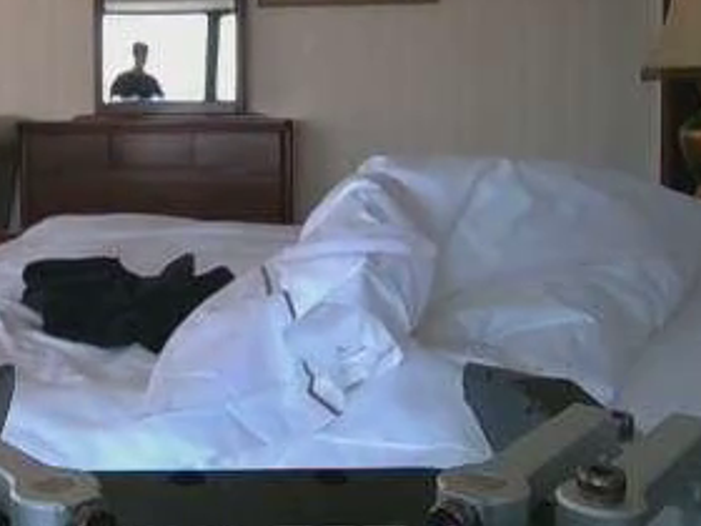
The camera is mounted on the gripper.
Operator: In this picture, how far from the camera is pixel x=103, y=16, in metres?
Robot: I'd estimate 4.289 m.
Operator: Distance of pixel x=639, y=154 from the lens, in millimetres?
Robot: Maybe 4451 mm.
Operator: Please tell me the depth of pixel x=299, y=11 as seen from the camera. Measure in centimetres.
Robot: Roughly 434.6 cm.
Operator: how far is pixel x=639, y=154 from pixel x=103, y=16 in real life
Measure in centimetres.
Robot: My estimate is 242.2 cm.
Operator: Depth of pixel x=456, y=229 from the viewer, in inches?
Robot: Close to 49.8 in.
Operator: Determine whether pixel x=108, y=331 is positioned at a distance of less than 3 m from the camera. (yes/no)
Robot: Yes.
